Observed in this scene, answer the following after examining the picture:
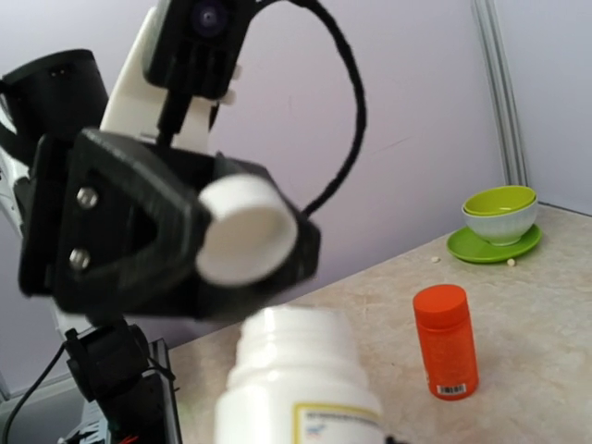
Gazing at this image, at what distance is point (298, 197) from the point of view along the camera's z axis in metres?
0.777

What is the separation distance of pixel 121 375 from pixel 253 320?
17.42 inches

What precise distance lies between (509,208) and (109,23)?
682mm

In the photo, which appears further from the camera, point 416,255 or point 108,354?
point 416,255

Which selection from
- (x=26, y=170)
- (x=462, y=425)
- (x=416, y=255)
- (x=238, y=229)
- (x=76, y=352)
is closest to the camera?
(x=238, y=229)

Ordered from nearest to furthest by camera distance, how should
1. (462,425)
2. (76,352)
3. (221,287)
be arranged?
1. (221,287)
2. (462,425)
3. (76,352)

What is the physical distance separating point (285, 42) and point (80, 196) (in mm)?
637

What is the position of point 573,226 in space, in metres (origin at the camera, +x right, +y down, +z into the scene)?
(0.461, 0.006, 0.703)

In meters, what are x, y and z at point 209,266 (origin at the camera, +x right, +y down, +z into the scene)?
(-0.021, 0.011, 0.117)

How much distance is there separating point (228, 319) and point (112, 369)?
360 millimetres

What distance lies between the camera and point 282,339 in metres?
0.087

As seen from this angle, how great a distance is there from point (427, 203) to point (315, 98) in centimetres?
29.2

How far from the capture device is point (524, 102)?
82.2cm

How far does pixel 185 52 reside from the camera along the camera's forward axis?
0.573 ft

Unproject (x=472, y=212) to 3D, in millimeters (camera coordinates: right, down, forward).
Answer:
(286, -16, 719)

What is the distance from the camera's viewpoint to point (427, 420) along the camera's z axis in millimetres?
427

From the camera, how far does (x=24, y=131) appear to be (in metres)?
0.227

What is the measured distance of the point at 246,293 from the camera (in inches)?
6.20

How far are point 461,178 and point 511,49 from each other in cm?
26.3

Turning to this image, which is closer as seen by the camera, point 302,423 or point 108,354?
point 302,423

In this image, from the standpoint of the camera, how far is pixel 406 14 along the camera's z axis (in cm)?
77.7

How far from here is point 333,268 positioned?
0.824m

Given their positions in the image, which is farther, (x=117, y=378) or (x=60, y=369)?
(x=60, y=369)
